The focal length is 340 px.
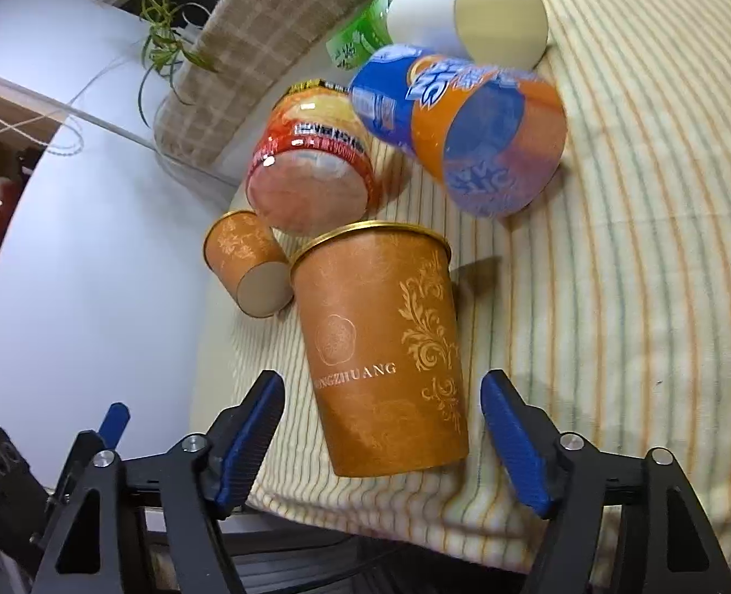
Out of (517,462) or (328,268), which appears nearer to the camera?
(517,462)

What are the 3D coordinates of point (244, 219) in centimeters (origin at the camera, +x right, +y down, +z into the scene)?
(-10.8, -6.7, 28.0)

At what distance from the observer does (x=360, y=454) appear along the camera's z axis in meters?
0.105

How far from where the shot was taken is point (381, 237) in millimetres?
116

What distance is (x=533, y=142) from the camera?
11.2cm

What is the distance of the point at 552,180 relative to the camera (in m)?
0.129

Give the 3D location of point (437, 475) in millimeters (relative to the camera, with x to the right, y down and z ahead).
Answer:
(31, 79, 131)

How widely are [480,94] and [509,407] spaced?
0.100 m

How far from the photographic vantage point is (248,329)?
31.8 cm

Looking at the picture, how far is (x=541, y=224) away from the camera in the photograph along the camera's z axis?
0.425ft

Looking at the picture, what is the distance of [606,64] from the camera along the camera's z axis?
11.2cm

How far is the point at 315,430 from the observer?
0.199m

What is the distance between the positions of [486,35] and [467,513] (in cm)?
22.7

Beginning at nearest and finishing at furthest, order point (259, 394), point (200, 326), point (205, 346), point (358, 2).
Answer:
point (259, 394)
point (358, 2)
point (205, 346)
point (200, 326)

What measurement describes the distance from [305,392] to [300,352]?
32 millimetres

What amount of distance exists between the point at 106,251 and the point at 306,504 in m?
0.501

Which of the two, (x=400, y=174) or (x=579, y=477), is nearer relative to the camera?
(x=579, y=477)

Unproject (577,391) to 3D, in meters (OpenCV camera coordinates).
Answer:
(0.075, 0.035, 0.101)

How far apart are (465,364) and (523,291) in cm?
4.0

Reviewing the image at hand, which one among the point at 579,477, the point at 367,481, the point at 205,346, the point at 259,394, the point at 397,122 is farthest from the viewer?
the point at 205,346

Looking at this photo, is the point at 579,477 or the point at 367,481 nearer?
the point at 579,477

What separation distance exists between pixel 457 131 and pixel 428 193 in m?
0.086

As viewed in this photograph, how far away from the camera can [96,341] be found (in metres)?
0.403
